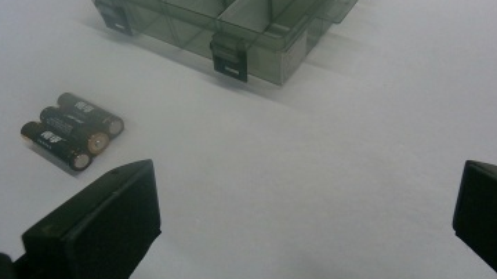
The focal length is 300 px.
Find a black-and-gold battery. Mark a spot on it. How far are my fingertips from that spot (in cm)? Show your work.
Where the fingertips would meet: pixel (300, 178), depth ≈ 11.2 cm
Black-and-gold battery: pixel (69, 124), depth ≈ 18.8 cm
Ahead = object depth - fingertip depth = 18.8 - 11.2 = 7.6 cm
Right of the fingertips ≈ -14.0 cm
Down from the fingertips ≈ -2.8 cm
Total distance = √(ahead² + right² + down²) = √(7.6² + (-14.0)² + (-2.8)²) = 16.2 cm
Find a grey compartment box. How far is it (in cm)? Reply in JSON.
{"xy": [235, 14], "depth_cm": 20.7}
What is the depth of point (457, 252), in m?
0.151
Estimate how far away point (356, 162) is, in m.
0.181
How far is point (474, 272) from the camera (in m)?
0.145
